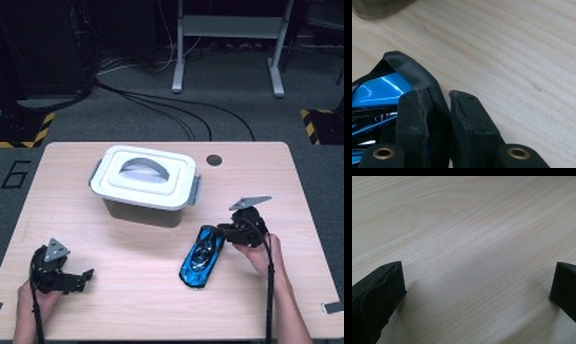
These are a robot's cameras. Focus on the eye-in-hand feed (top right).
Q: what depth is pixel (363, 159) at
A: 63 millimeters
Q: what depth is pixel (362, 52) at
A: 177 millimeters
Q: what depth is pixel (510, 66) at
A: 170 millimeters
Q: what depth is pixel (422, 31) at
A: 184 millimeters
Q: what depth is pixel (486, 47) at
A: 177 millimeters
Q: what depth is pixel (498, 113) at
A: 155 millimeters
